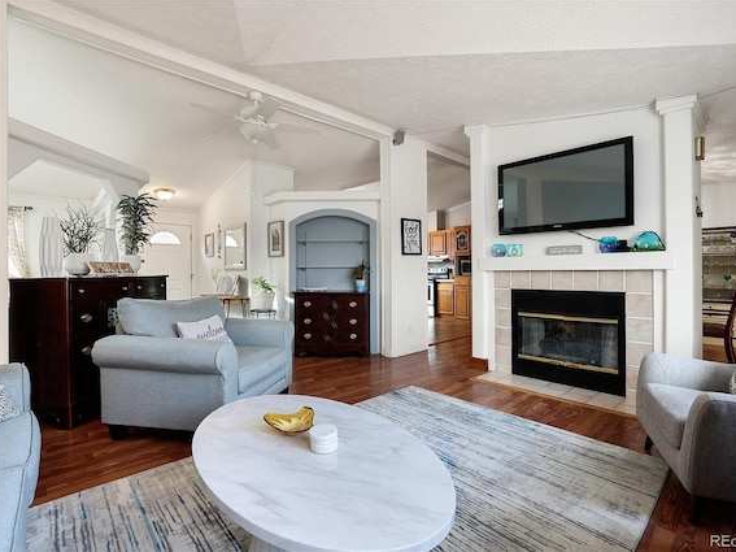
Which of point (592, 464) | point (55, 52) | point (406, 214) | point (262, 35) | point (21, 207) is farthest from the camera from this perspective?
point (21, 207)

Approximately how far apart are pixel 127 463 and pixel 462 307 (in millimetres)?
6773

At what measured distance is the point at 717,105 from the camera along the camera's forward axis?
312cm

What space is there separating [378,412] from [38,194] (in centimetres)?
671

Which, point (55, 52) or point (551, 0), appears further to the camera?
point (55, 52)

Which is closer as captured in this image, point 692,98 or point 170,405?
point 170,405

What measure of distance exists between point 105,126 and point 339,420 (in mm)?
4382

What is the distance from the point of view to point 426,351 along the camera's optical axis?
479cm

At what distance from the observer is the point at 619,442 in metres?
2.25

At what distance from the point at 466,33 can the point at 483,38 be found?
123 mm

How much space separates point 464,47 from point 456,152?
2663 millimetres

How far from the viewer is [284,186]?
5.88m

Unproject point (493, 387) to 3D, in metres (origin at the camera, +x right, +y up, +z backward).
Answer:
(1.14, -1.01, -3.34)

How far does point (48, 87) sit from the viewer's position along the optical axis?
348 centimetres

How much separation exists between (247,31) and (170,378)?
230 centimetres

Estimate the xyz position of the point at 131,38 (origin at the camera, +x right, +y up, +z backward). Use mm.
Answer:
(-1608, 1620, -2605)

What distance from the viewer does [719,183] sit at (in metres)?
5.35

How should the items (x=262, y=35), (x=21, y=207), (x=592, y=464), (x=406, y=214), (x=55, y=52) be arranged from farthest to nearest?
(x=21, y=207) → (x=406, y=214) → (x=55, y=52) → (x=262, y=35) → (x=592, y=464)

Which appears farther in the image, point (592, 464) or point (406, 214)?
point (406, 214)

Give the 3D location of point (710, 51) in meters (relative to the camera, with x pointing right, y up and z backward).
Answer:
(2.23, 1.46, -2.37)

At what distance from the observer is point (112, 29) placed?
254 cm

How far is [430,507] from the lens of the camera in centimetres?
103

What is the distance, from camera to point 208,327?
270 centimetres
